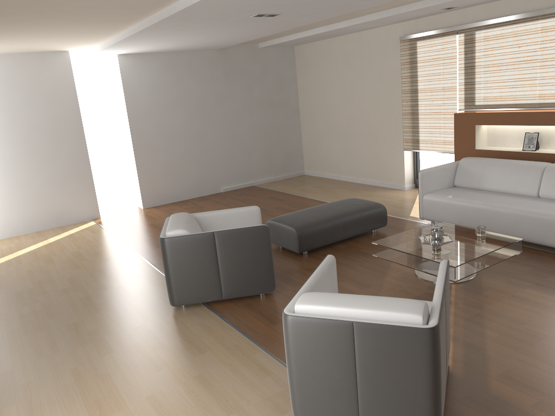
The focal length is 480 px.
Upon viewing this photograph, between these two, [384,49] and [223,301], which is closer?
[223,301]

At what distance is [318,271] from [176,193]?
19.4 feet

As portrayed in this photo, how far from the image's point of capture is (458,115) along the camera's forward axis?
6.41 meters

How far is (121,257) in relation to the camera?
18.6 ft

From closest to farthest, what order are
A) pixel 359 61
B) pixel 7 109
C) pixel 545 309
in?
1. pixel 545 309
2. pixel 7 109
3. pixel 359 61

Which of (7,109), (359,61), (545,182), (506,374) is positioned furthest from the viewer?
(359,61)

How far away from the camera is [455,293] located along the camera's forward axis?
390 centimetres

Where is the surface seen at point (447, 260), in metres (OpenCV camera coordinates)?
(1.01, 0.31, 2.85)

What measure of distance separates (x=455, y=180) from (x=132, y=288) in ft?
13.1

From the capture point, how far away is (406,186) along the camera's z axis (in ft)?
25.0

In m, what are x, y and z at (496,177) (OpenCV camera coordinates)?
(2.49, -0.34, 5.47)

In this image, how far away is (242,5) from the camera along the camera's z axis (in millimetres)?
4370

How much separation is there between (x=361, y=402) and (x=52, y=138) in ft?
21.3

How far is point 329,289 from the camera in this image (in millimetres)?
3023

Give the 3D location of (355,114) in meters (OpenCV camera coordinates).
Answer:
(1.33, -1.60, 8.23)

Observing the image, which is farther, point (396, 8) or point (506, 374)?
point (396, 8)

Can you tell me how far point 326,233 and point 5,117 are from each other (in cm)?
496

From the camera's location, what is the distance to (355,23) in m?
6.67

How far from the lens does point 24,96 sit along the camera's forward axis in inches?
273

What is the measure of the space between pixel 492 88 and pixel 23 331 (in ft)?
19.0

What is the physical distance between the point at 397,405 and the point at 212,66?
7246 mm

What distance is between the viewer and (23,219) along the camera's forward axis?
7.16 metres

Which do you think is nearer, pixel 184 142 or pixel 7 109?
pixel 7 109
